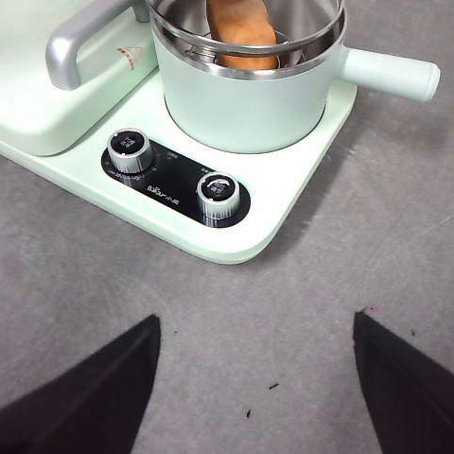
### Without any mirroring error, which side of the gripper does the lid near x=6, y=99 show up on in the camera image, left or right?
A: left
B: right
A: left

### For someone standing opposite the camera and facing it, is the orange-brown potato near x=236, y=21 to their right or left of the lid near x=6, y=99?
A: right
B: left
B: left

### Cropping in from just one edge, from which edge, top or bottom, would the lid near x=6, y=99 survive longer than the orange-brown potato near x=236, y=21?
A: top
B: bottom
A: top

